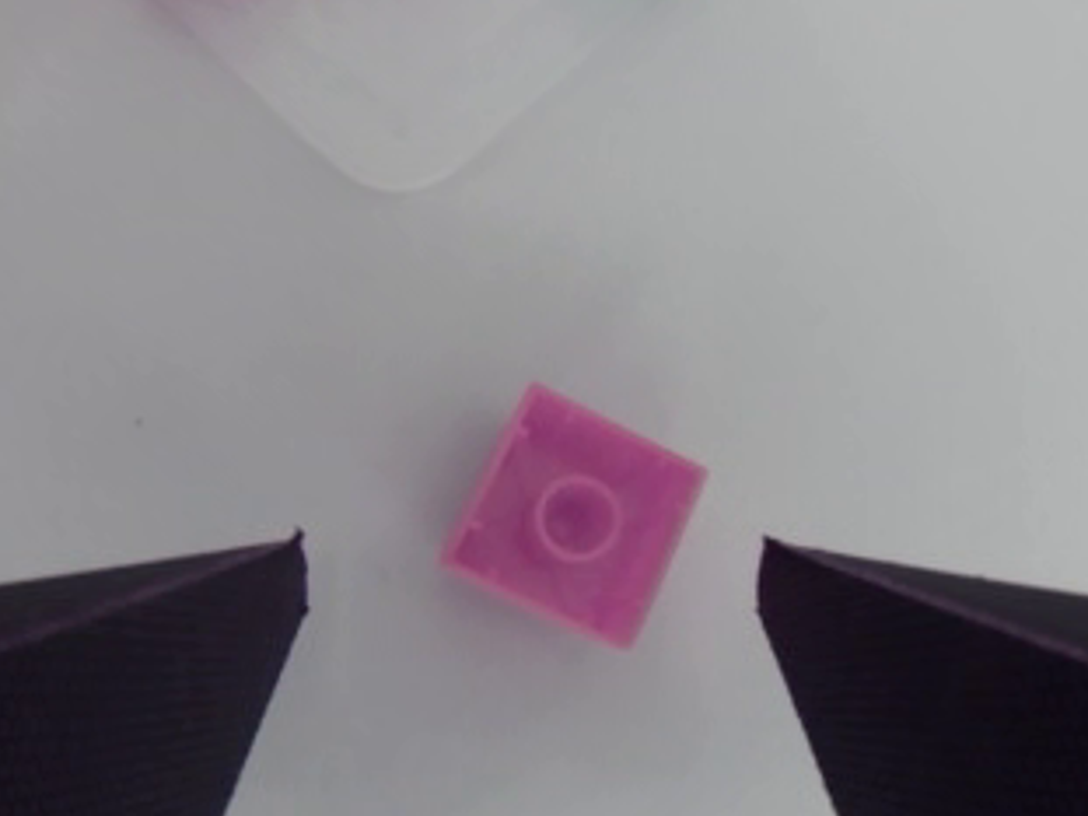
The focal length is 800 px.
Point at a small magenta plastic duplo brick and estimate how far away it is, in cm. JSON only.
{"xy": [578, 513], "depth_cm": 11.8}
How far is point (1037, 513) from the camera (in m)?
0.153
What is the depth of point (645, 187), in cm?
16.2
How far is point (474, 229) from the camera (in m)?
0.153
